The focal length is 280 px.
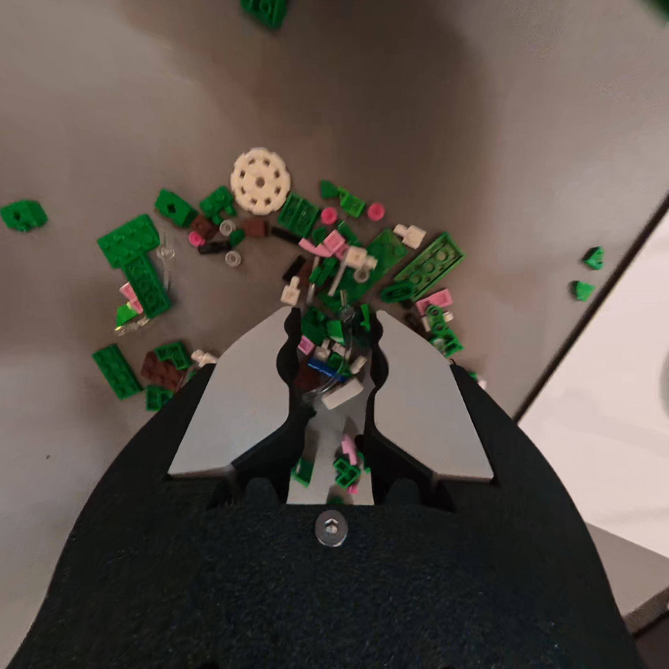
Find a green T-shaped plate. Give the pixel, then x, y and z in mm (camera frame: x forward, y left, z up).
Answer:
(136, 260), at (149, 105, 39)

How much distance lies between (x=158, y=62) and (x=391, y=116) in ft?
0.36

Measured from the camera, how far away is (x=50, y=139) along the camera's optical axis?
140 mm

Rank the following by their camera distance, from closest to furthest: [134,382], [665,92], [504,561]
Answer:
1. [504,561]
2. [665,92]
3. [134,382]

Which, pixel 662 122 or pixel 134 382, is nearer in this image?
pixel 662 122

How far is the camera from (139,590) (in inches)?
1.66

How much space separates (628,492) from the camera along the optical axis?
0.513 ft

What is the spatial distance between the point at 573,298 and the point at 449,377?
0.10 meters

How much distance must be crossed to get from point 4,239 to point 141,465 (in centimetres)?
18.7

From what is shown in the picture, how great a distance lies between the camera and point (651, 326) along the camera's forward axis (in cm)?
13.4

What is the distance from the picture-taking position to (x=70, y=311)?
16.3 centimetres

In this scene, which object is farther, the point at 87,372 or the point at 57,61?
the point at 87,372

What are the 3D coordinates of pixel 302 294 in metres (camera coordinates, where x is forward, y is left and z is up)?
(0.149, 0.017, 0.021)

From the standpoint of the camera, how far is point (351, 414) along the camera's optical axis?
165 millimetres

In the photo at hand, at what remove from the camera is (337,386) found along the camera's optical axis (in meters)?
0.16

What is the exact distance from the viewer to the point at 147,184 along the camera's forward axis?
0.14 meters

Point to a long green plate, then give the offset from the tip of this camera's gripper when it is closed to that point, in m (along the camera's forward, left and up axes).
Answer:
(428,266), offset (-0.006, -0.046, 0.023)

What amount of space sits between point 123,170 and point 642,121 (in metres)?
0.24

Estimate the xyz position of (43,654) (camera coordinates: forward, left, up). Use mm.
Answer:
(39, 41, -45)
